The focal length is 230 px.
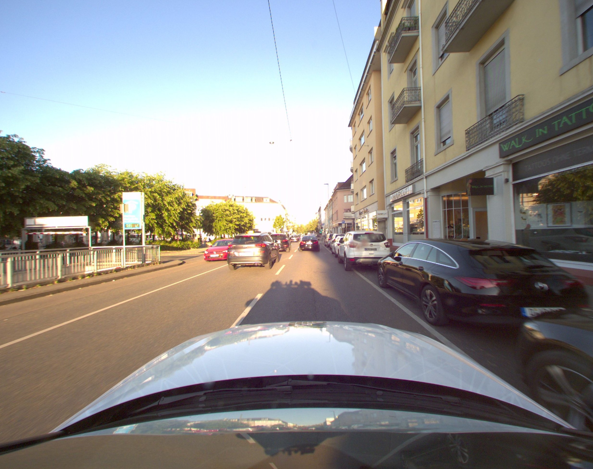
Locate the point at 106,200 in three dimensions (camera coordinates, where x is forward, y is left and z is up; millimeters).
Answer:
(19459, 15370, 2685)

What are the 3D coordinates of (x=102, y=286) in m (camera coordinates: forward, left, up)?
(8.29, 6.66, -1.77)

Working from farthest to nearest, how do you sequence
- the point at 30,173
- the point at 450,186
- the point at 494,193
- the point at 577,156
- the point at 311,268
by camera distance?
the point at 30,173
the point at 450,186
the point at 311,268
the point at 494,193
the point at 577,156

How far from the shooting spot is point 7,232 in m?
14.7

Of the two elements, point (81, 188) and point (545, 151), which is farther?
point (81, 188)

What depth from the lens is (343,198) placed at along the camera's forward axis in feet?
168

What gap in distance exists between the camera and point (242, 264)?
10.2 m

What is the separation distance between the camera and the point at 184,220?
88.9 feet

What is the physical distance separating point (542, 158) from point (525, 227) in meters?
2.13

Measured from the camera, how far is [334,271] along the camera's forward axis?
9.78 meters

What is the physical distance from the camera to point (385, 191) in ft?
63.7

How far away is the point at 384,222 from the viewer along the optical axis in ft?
71.1

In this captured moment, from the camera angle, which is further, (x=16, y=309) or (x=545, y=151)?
(x=545, y=151)

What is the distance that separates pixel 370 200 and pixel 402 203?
8.54 m

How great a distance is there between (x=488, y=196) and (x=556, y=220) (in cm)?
191

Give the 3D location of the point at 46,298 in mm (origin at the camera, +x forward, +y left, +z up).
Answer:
(6907, 7089, -1779)

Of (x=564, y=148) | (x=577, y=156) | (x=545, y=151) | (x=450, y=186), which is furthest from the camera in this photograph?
(x=450, y=186)

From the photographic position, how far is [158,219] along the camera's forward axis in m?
23.9

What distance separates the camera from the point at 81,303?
600cm

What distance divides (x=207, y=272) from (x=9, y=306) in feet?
17.6

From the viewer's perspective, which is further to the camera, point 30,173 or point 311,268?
point 30,173

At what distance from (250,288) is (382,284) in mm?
3848

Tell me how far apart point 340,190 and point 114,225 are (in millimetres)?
40753
